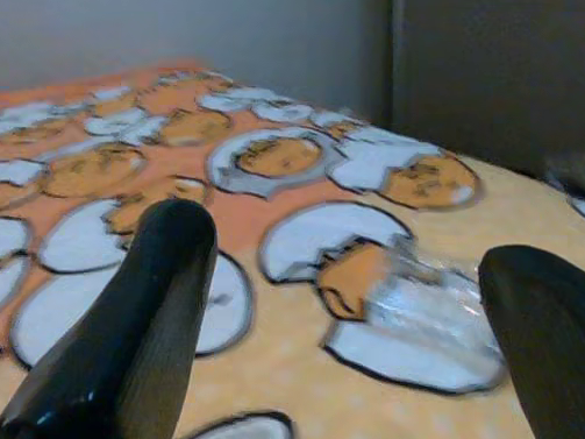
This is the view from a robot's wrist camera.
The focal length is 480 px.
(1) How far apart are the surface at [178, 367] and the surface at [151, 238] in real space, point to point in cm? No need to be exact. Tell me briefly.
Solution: approx 2 cm
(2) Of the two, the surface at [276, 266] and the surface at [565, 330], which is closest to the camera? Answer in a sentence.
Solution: The surface at [565, 330] is nearer.
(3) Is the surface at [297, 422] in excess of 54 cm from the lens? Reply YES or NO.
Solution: NO
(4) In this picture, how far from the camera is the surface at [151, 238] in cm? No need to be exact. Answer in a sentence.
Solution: The depth is 9 cm.
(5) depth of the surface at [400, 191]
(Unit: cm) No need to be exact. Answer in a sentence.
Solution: The camera is 50 cm from the surface at [400, 191].
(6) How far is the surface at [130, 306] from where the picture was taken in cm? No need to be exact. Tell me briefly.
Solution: About 7 cm from the camera.
